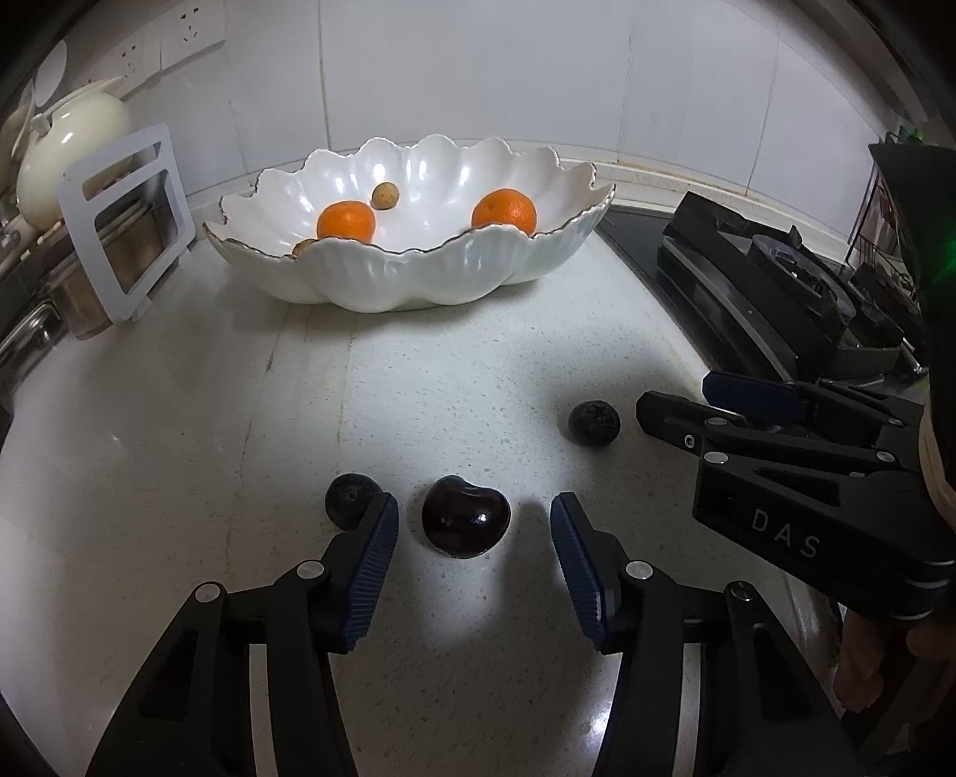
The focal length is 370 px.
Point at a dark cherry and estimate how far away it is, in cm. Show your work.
Position in the image: (465, 523)
Endpoints: (423, 505), (503, 534)
Apparent size = sqrt((503 - 423)^2 + (534 - 505)^2) = 85 px
True size: about 2.8 cm
Depth = focal length * true size / apparent size = 370 * 2.8 / 85 = 12.2 cm
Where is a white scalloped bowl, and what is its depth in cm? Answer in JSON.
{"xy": [419, 281], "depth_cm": 15.7}
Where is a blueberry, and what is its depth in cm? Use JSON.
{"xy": [350, 498], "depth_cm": 12.3}
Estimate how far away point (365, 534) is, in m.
0.09
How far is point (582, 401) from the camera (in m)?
0.17
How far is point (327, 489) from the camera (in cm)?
13.8
